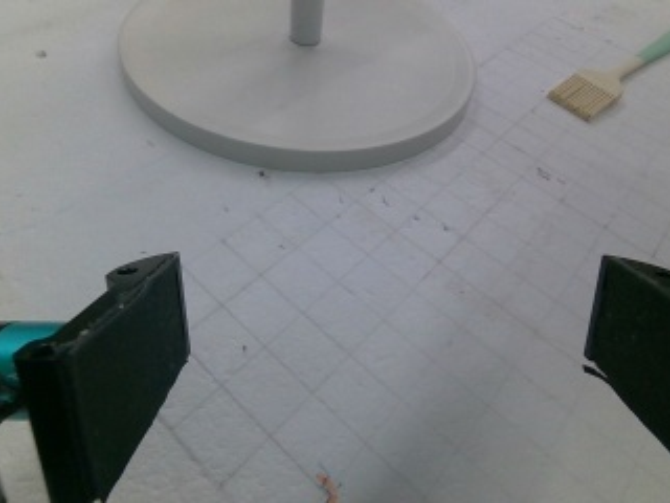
The camera's distance to pixel (24, 86) comes out to 23.5 centimeters.
The distance between the lens and pixel (116, 181) is 20.2 centimeters.
Looking through the camera, pixel (497, 118) is about 26.4 centimeters away.
The range from the camera to pixel (524, 418) is 15.6 centimeters.
The camera is separated from pixel (130, 61) by 23.9 centimeters.
Pixel (514, 118) lies at roughly 26.6 centimeters from the camera.
